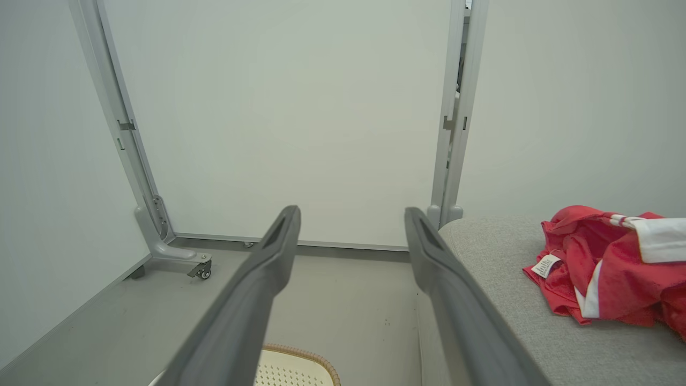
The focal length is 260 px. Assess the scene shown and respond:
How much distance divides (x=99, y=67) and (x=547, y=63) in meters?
1.178

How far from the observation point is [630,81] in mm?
586

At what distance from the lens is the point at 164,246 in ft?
2.848

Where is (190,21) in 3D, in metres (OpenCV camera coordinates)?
(-0.409, -0.461, 0.693)

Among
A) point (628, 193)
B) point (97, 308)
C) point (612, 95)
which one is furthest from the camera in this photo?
point (97, 308)

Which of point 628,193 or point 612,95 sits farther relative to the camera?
point 628,193

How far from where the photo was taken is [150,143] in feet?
2.825

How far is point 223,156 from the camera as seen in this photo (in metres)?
0.839

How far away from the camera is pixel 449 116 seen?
0.699 m

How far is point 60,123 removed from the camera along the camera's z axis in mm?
598

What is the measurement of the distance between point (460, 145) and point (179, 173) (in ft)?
2.943

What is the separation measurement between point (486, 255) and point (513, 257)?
0.034 metres

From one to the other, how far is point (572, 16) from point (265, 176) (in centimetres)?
88.5

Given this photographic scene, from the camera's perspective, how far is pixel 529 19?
1.913ft

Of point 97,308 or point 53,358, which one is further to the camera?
point 97,308

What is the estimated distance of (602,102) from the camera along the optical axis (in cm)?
61.7

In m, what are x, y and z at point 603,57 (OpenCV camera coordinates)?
(0.608, -0.315, 0.580)

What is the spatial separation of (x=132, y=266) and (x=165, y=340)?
284mm

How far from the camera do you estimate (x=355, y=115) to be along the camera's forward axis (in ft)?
2.398

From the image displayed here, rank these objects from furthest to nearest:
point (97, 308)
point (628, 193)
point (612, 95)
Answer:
point (97, 308), point (628, 193), point (612, 95)

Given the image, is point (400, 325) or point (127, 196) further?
point (127, 196)

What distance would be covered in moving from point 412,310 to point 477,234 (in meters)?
0.365

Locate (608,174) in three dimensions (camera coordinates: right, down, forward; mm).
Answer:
(713, -47, 677)
